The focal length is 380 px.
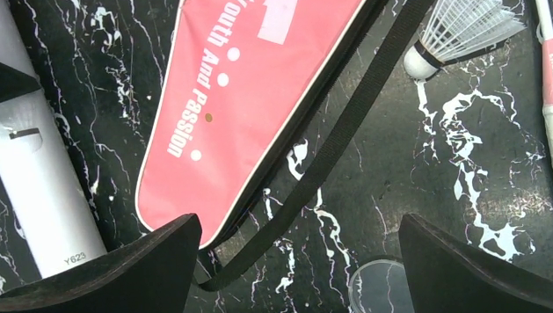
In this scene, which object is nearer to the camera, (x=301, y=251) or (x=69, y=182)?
(x=301, y=251)

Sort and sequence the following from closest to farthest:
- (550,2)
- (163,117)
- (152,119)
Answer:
(550,2) < (163,117) < (152,119)

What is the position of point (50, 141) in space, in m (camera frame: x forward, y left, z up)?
(0.417, 0.238, 0.015)

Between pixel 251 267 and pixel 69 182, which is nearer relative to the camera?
pixel 251 267

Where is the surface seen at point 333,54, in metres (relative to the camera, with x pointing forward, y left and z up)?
(0.313, -0.047, 0.084)

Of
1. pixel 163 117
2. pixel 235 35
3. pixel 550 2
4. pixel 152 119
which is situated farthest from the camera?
pixel 152 119

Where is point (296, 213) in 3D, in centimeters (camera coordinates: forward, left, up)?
(35.4, -1.9, -5.3)

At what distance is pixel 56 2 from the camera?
0.436 metres

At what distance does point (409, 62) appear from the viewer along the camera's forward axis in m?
0.284

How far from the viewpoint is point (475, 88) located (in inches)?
11.26

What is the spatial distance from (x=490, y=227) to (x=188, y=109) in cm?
28.3

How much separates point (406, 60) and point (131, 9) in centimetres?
28.0

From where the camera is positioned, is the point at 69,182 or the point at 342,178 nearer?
the point at 342,178

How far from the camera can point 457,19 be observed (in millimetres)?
248

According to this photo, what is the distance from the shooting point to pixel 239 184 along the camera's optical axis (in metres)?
0.355

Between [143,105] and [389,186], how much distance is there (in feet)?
0.859

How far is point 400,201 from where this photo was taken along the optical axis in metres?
0.317

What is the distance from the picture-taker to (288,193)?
356 millimetres

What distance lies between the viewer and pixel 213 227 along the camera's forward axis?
1.211ft

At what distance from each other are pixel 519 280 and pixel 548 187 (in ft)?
0.816

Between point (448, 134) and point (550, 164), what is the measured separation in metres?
0.077

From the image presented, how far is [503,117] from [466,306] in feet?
0.795

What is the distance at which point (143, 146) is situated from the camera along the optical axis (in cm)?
41.3
